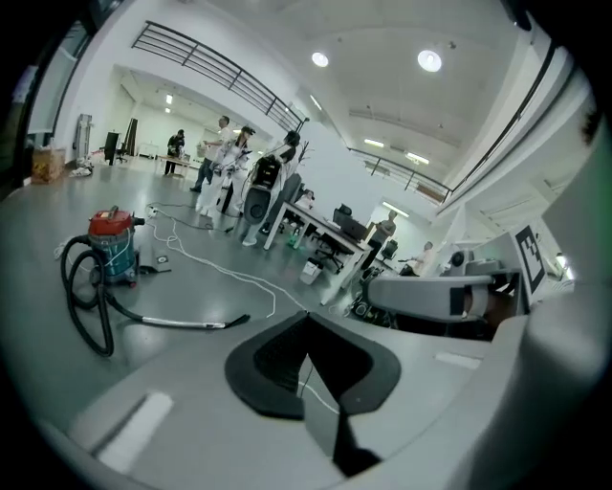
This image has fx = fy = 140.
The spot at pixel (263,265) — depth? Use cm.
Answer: 165.9 centimeters
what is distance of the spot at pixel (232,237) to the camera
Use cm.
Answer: 187.4 centimeters
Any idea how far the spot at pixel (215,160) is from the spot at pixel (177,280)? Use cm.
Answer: 194.2 centimeters
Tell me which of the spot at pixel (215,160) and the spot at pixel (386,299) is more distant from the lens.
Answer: the spot at pixel (215,160)
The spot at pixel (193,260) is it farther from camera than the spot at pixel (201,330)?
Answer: yes
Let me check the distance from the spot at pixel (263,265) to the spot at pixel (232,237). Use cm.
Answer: 65.3 centimeters
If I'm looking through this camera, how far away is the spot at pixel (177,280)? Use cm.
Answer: 85.8 centimeters
